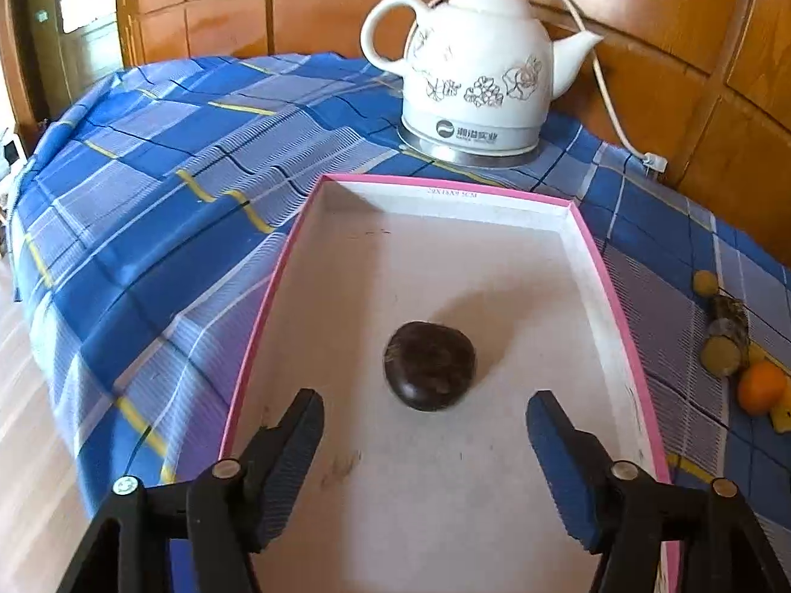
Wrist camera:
Fingers open to 2 cm. Is the dark round fruit at pixel 428,359 too wide for them?
yes
does moving the white ceramic kettle to the dark round fruit at pixel 428,359 mean bringing it closer to the camera or farther from the camera?
closer
Assuming the white ceramic kettle stays put, should the dark round fruit at pixel 428,359 be carried down or up in the picture to reach it?
up
